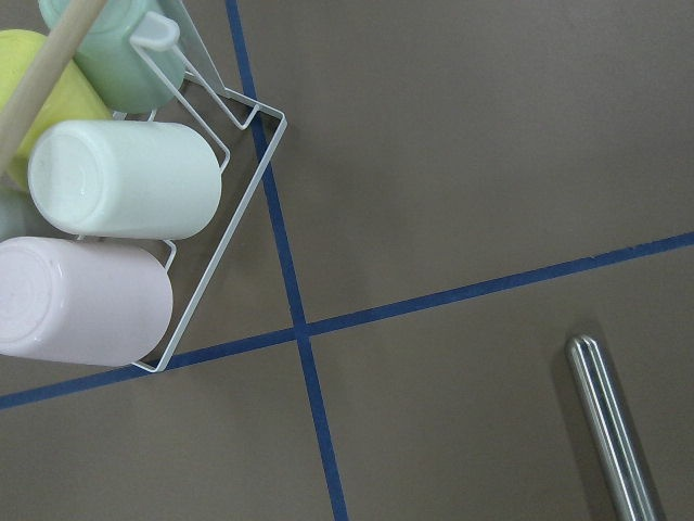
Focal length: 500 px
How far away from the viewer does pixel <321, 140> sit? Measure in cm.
41.5 cm
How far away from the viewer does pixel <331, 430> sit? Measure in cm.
37.5 cm
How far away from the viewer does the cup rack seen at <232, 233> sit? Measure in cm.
40.4 cm
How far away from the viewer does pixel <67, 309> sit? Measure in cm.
23.8 cm
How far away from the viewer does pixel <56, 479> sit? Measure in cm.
37.5 cm
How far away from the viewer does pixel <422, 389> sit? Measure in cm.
37.8 cm
